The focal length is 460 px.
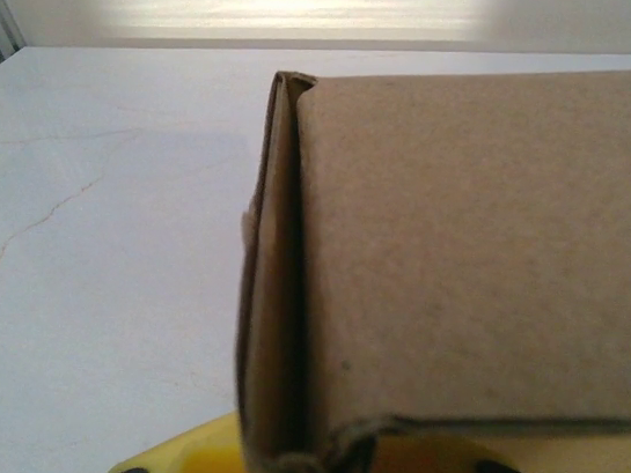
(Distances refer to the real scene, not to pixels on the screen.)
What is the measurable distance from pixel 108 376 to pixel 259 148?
0.188 m

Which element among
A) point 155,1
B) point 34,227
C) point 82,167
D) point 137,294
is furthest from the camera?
point 155,1

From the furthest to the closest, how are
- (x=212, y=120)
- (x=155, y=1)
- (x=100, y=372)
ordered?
(x=155, y=1), (x=212, y=120), (x=100, y=372)

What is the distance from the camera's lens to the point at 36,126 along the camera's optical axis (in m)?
0.371

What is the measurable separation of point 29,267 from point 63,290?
33mm

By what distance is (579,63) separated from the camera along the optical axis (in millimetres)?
398

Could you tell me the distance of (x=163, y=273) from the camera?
24.9 centimetres

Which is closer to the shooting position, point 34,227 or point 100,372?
point 100,372

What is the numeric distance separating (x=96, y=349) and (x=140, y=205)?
0.108m

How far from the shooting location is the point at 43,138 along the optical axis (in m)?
0.358

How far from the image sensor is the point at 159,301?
23.6 centimetres

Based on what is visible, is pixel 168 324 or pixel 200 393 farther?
pixel 168 324

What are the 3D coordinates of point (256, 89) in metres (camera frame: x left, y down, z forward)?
(0.051, -0.127, 0.396)

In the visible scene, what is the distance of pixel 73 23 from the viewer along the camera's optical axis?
508 mm

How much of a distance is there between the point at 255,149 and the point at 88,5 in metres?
0.320

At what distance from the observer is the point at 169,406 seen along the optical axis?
0.194 m

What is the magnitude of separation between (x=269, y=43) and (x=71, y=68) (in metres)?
0.200

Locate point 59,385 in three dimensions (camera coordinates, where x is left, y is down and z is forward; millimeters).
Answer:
(117, 69, 203)

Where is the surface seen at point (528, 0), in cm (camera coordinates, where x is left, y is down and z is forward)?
(-19.5, -21.6, 42.3)

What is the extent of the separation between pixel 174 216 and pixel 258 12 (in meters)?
0.287

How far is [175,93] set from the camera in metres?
0.400

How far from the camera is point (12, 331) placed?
0.226 meters

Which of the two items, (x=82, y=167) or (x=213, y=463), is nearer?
(x=213, y=463)
